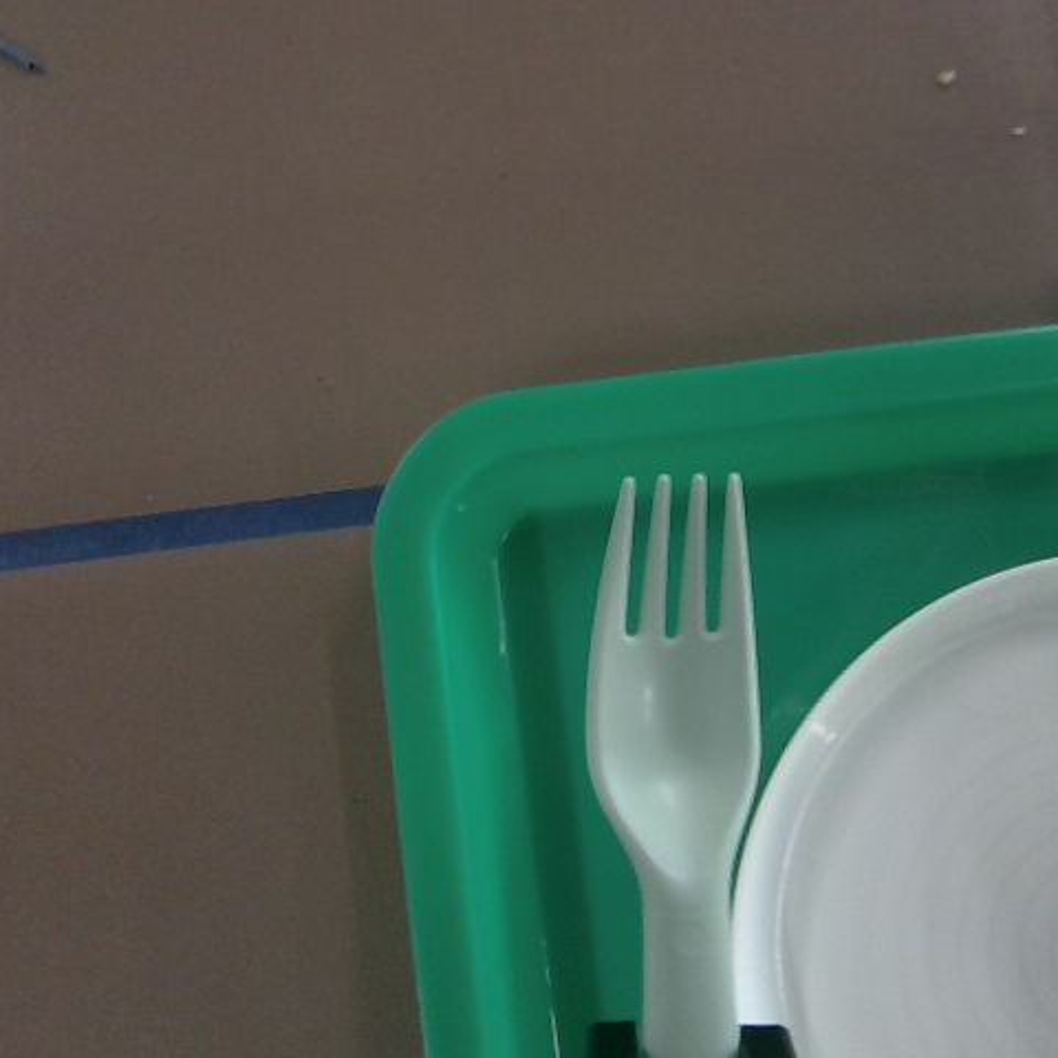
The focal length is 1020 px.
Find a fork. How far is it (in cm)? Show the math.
Pixel: (675, 704)
Edge pixels: (589, 765), (759, 765)
Apparent size = 759 - 589 = 170 px
Actual size ≈ 2.6 cm
Depth = focal length · actual size / apparent size = 1020 · 2.6 / 170 = 15.6 cm
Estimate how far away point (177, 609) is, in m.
0.256
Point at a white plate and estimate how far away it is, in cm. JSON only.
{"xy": [1034, 816], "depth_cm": 24.0}
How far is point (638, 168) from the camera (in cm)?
26.4
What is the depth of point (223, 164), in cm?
26.5
